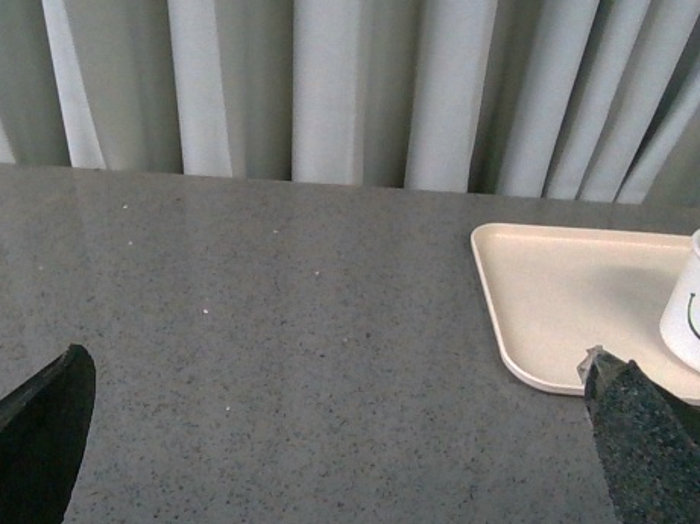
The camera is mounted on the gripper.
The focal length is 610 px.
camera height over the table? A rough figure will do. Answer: 0.31 m
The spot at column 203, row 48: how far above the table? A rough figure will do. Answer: 0.15 m
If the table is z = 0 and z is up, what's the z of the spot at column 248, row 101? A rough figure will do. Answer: 0.09 m
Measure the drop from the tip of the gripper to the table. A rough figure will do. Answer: 0.24 m
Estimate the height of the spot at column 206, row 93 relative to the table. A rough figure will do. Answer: 0.10 m
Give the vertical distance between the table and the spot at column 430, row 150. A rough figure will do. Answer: 0.05 m
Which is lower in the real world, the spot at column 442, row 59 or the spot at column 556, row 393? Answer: The spot at column 556, row 393
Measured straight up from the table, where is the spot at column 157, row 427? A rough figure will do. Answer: 0.00 m
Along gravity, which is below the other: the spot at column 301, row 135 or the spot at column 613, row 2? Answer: The spot at column 301, row 135
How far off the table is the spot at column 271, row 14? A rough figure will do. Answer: 0.18 m
